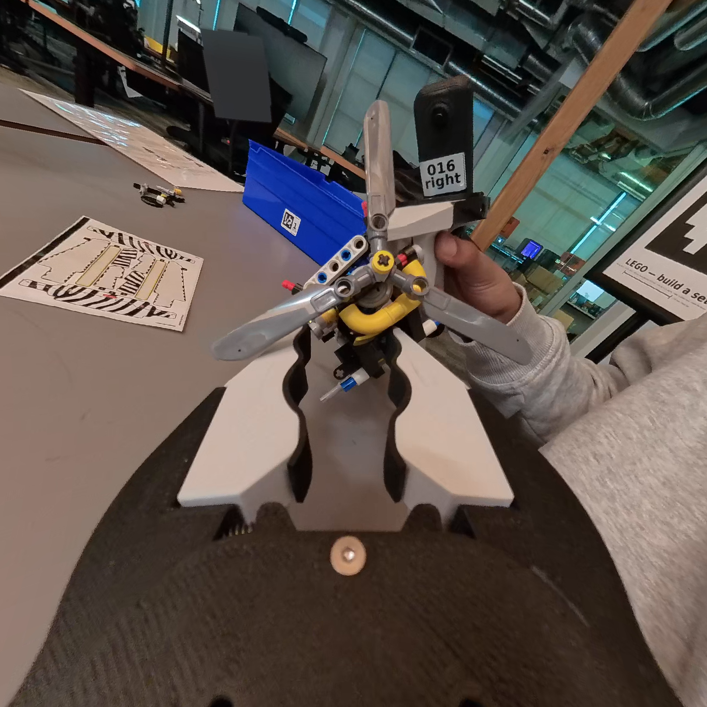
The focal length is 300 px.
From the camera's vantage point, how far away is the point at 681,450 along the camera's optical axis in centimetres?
18.6

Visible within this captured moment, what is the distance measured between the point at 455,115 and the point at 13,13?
5576 millimetres

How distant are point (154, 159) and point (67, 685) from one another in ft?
2.223

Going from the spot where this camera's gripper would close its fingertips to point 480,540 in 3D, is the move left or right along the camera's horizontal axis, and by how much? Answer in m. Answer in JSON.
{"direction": "right", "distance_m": 0.024}

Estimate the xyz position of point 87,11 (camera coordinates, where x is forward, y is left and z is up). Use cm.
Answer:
(158.0, 141.9, 182.3)

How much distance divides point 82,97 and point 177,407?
267.3 centimetres

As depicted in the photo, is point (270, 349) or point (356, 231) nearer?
point (270, 349)

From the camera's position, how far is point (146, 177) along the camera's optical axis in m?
0.435

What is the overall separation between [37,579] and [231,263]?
0.317 metres

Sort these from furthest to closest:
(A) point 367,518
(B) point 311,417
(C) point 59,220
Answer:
(C) point 59,220, (B) point 311,417, (A) point 367,518

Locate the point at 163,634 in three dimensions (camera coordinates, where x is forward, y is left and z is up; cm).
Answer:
(4.2, 2.7, -3.9)

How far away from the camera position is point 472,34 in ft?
12.614

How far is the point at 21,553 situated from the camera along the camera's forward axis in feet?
0.351

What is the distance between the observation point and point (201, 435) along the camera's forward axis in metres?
0.076

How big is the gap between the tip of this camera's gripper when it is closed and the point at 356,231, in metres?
0.331

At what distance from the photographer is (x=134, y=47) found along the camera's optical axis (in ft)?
5.996

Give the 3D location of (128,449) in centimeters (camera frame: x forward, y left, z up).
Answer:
(14.9, 11.3, -4.8)

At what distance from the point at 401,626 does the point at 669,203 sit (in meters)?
0.823

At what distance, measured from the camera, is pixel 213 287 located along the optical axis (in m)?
0.299

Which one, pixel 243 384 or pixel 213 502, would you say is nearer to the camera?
pixel 213 502

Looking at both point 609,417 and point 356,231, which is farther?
point 356,231

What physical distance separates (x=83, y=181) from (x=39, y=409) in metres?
0.332

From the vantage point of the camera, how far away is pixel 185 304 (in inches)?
10.04

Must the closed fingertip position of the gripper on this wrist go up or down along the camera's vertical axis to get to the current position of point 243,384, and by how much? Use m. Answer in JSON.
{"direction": "down", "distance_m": 0.024}

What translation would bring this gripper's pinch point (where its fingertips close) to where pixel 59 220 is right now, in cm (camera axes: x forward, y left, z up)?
(11.1, 26.1, 10.4)

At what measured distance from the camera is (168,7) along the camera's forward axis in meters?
1.885

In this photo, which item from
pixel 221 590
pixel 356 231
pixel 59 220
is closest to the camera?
pixel 221 590
